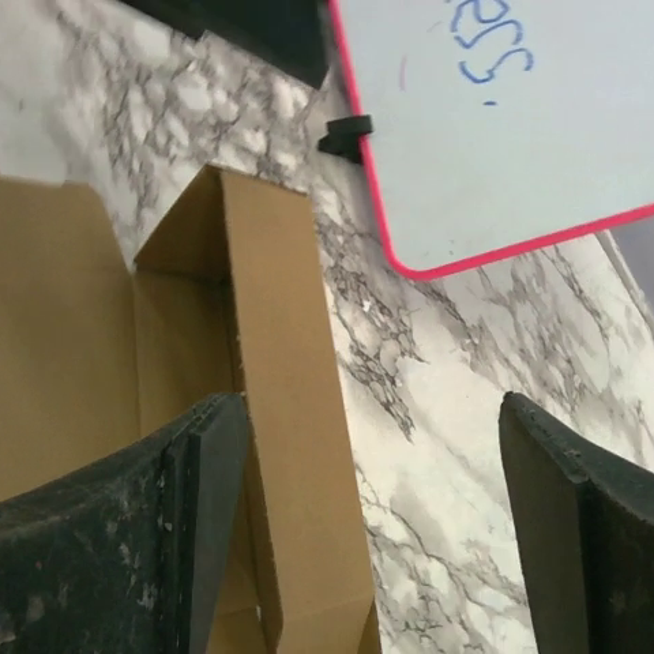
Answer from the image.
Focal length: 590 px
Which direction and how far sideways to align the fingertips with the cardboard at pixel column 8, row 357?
left 16.8 centimeters
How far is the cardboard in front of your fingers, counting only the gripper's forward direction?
roughly 8.0 centimeters
